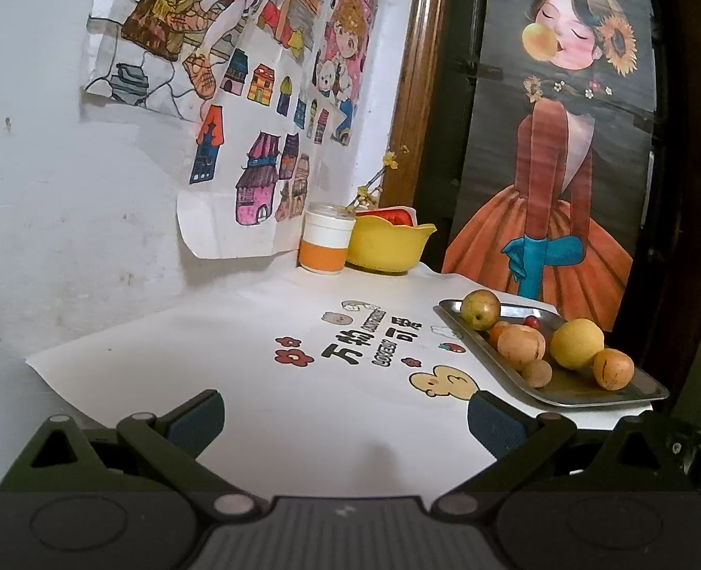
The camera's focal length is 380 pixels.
| more remote of the spot at pixel x=224, y=464 and the spot at pixel x=279, y=152 | the spot at pixel x=279, y=152 |
| estimated depth of the spot at pixel x=559, y=261 | 99.8cm |
| camera depth of the spot at pixel x=235, y=51 | 32.2cm |
| the spot at pixel x=547, y=161 farther than the spot at pixel x=284, y=259 by | 37.8cm |
